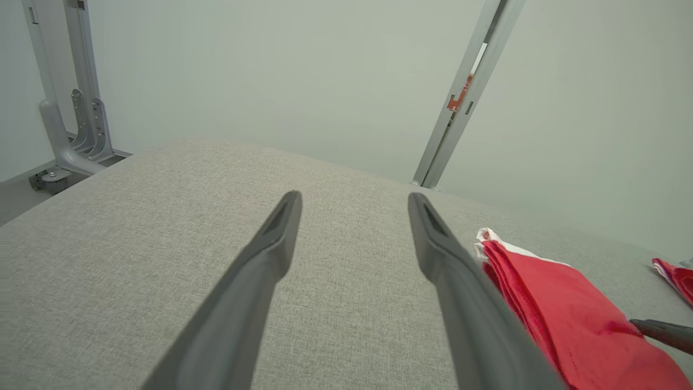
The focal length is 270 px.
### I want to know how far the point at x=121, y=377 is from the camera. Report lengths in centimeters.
15 cm

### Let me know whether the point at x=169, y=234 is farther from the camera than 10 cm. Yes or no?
yes

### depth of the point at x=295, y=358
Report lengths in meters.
0.18 m

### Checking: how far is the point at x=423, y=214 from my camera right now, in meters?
0.09 m

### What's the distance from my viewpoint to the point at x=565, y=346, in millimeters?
187 mm

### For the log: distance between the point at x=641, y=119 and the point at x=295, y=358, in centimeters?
97 cm

